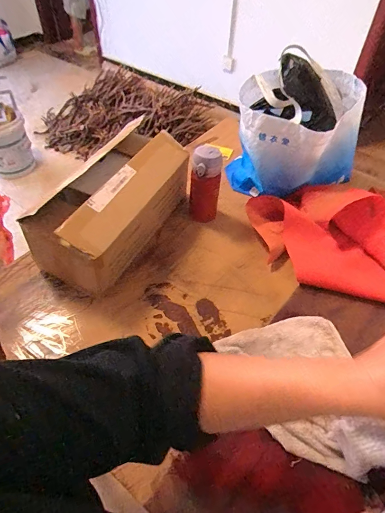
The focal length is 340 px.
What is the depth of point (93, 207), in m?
0.63
